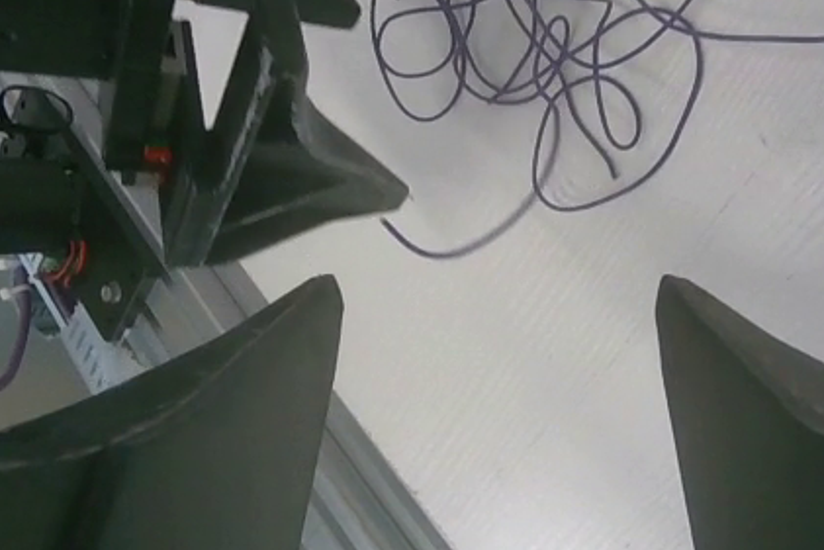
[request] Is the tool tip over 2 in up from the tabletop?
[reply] Yes
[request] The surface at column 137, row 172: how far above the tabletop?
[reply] 5.7 in
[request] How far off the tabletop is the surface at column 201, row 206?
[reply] 5.7 in
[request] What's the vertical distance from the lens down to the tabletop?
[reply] 11.1 in
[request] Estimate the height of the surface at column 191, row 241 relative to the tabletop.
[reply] 5.5 in
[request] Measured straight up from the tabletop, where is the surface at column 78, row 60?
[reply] 6.6 in
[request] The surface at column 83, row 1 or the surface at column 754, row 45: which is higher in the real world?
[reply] The surface at column 83, row 1
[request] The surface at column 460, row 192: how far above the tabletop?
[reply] 0.0 in
